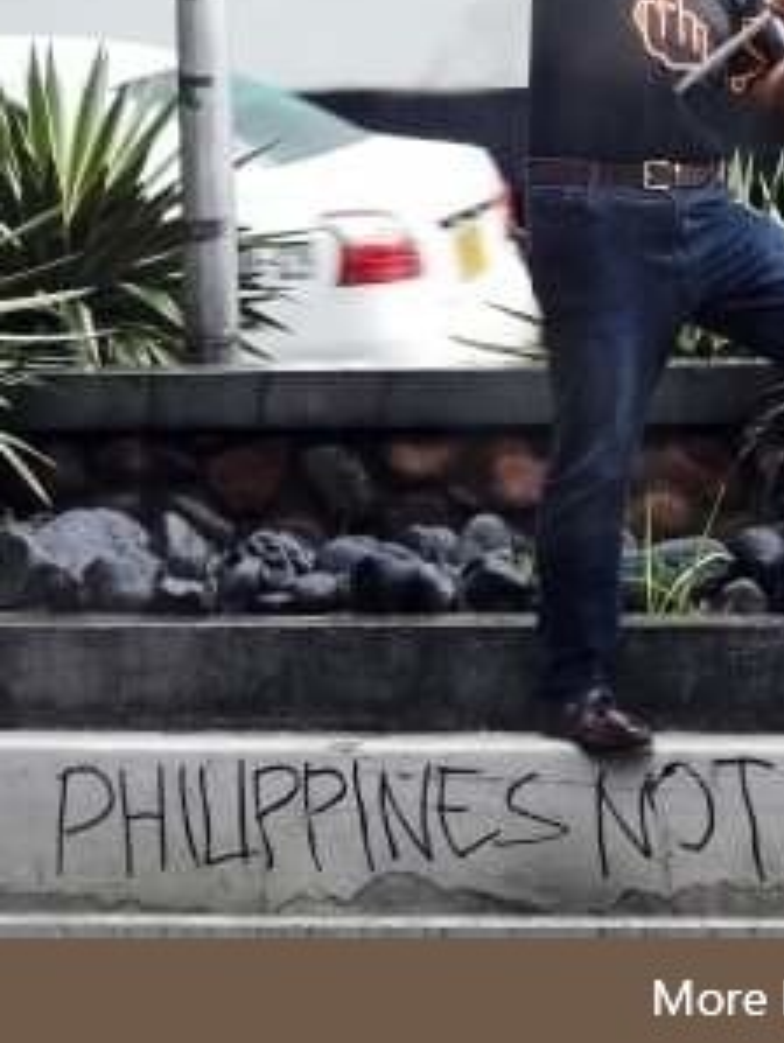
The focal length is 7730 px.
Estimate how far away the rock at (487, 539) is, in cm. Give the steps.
Edge pixels: (458, 537), (515, 537)
Physical size ≈ 13.0 cm
Size in pixels = 515 − 458 = 57 px
Distance = focal length × physical size ÷ size in pixels = 7730 × 13.0 ÷ 57 = 1763.0 cm
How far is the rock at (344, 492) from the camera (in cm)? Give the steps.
Edge pixels: (316, 443), (364, 529)
Physical size ≈ 22.8 cm
Size in pixels = √((364 − 316)² + (529 − 443)²) = 98 px
Distance = focal length × physical size ÷ size in pixels = 7730 × 22.8 ÷ 98 = 1798.4 cm
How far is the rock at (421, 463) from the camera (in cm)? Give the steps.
Edge pixels: (384, 458), (457, 458)
Physical size ≈ 17.0 cm
Size in pixels = 457 − 384 = 73 px
Distance = focal length × physical size ÷ size in pixels = 7730 × 17.0 ÷ 73 = 1800.1 cm
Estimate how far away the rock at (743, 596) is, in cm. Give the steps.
Edge pixels: (709, 601), (769, 601)
Physical size ≈ 12.6 cm
Size in pixels = 769 − 709 = 60 px
Distance = focal length × physical size ÷ size in pixels = 7730 × 12.6 ÷ 60 = 1623.3 cm
